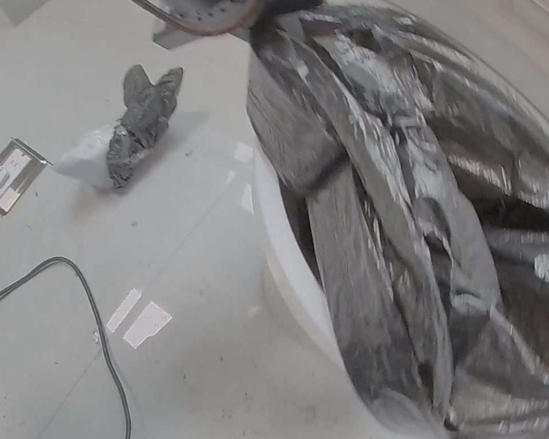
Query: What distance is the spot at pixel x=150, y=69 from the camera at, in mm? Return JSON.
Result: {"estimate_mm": 497}
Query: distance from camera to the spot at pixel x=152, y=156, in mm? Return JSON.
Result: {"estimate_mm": 422}
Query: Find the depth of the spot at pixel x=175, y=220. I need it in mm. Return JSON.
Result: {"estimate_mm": 384}
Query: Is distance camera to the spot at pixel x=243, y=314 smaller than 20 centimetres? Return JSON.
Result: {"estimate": false}
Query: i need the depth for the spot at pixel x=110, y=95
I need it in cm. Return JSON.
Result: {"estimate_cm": 46.6}
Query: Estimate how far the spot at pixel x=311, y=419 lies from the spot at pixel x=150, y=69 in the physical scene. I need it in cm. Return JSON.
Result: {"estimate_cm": 60.9}
